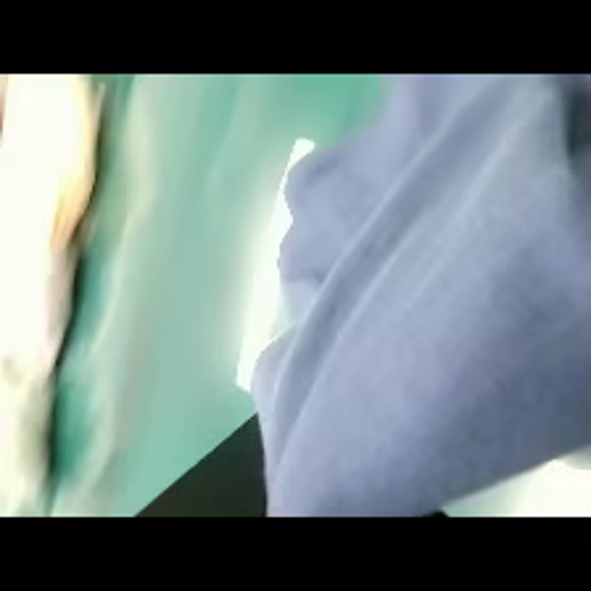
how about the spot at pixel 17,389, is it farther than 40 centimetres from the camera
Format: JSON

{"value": true}

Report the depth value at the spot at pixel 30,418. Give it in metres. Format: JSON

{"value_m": 0.794}

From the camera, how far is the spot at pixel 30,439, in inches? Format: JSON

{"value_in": 31.1}

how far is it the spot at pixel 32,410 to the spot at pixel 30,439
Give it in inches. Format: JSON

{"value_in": 1.5}

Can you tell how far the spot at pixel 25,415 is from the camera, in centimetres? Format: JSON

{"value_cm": 79.1}

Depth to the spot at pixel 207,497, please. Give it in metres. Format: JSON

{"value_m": 0.110}

